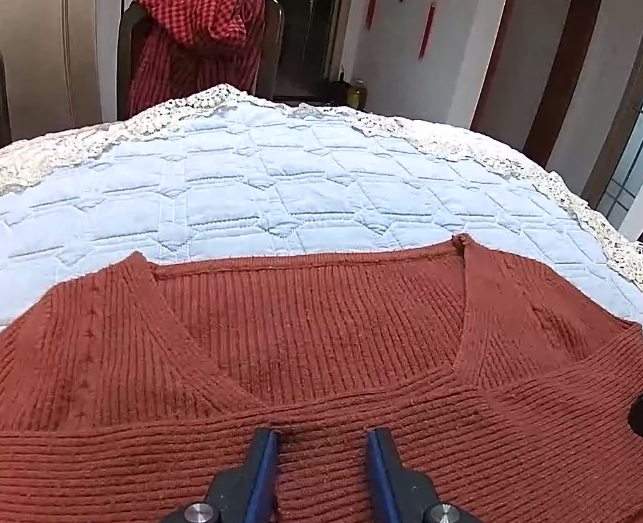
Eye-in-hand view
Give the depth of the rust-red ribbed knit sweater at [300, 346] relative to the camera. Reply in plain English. Around 15.7 centimetres.
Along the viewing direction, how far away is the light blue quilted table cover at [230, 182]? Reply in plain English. Depth: 27.0 centimetres.
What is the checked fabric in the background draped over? A chair
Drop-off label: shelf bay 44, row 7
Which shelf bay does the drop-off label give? The label gives shelf bay 44.
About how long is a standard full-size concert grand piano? About 2.7 metres (9 feet)
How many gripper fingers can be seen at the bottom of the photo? Two gripper fingers can be seen.
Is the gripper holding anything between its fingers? No, its fingers are open with nothing gripped between them.
